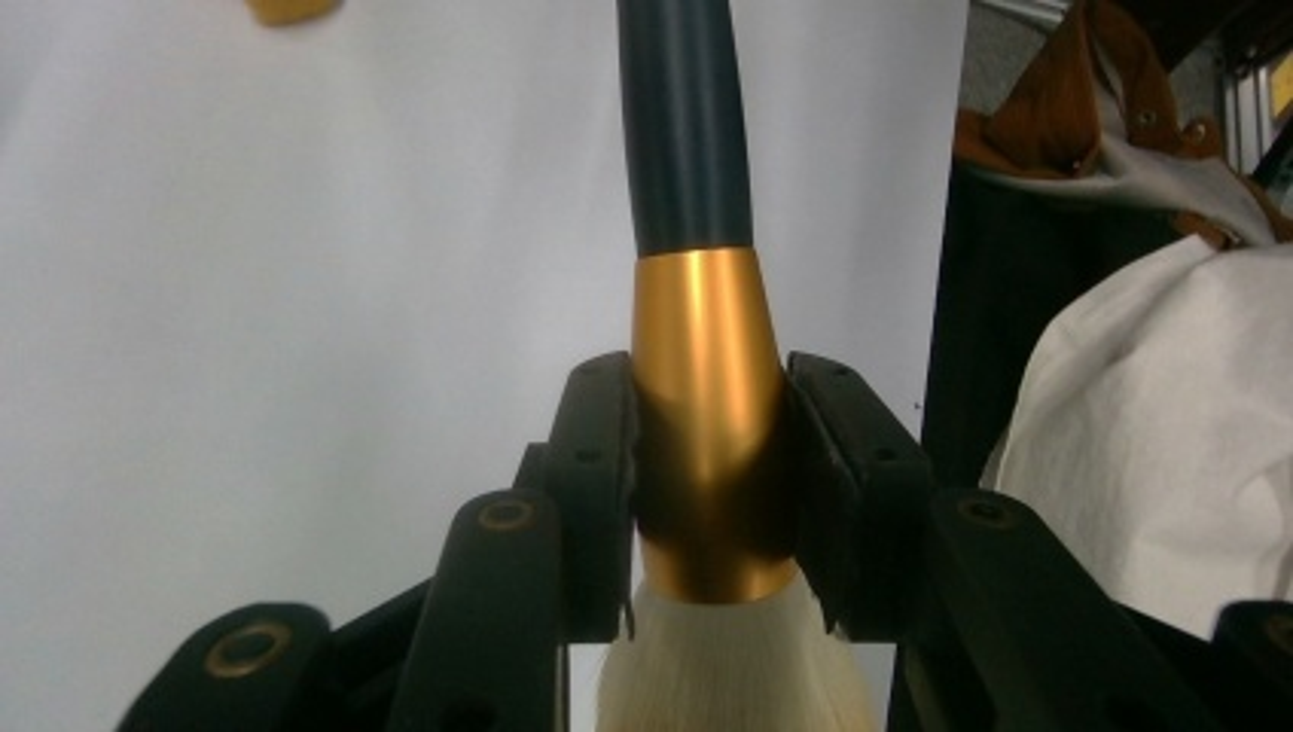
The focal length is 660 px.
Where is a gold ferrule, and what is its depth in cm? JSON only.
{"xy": [715, 510], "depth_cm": 7.7}
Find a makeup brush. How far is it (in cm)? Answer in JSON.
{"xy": [730, 663], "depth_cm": 7.7}
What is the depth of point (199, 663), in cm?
5.4
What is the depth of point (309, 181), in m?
0.211
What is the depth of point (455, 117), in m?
0.223
